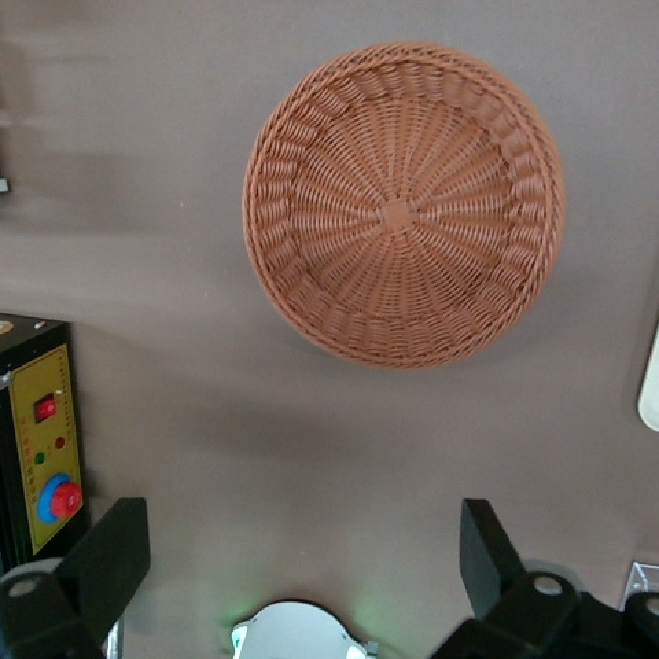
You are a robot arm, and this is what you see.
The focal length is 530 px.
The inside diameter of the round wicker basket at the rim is 27.3 cm.
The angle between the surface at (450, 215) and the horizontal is 2 degrees.
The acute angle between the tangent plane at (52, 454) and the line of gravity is 0 degrees.
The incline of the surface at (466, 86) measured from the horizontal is 65 degrees.
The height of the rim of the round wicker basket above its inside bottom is 4.5 cm.
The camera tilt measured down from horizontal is 69 degrees.
